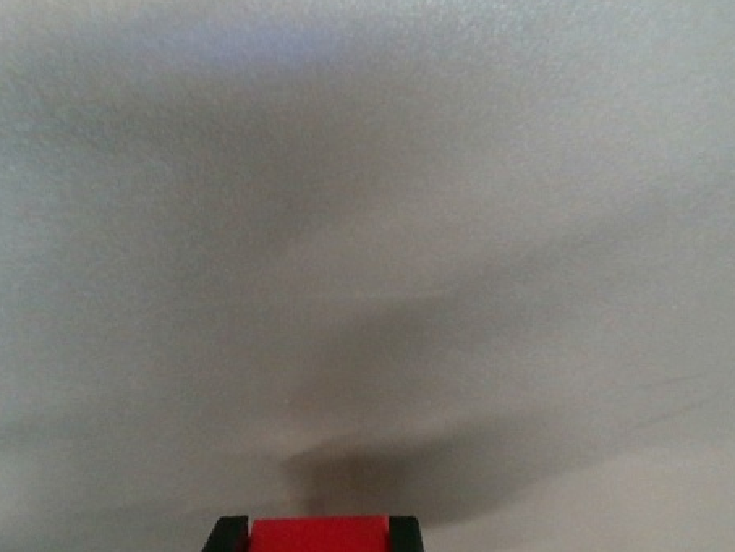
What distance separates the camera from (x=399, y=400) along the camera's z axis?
16.3cm

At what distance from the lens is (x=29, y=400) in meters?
0.157

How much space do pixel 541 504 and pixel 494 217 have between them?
0.288ft

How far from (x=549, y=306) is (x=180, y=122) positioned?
3.78 inches

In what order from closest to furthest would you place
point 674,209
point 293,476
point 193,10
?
1. point 193,10
2. point 674,209
3. point 293,476

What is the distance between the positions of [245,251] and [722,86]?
0.111 meters

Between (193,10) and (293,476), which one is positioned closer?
(193,10)

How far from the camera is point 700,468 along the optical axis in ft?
0.576

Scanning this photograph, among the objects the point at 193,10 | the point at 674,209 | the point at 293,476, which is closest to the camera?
the point at 193,10

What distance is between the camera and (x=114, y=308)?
0.150 m

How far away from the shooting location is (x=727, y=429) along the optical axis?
0.562ft

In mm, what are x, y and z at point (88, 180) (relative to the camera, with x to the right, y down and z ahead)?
(-62, -21, 139)

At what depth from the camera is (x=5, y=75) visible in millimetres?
130

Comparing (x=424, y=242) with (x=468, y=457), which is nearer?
(x=424, y=242)

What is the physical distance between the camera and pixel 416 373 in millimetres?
160

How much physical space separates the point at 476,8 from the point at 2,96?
0.100 m

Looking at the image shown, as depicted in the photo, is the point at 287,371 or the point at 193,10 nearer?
the point at 193,10

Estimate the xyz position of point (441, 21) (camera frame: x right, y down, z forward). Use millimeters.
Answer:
(15, -51, 131)

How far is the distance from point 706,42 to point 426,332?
8.7 cm

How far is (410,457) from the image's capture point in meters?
0.169

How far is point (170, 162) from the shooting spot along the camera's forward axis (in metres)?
0.138

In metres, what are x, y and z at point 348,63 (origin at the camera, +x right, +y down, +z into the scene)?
(-0.004, -0.044, 0.133)

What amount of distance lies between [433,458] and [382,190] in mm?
76
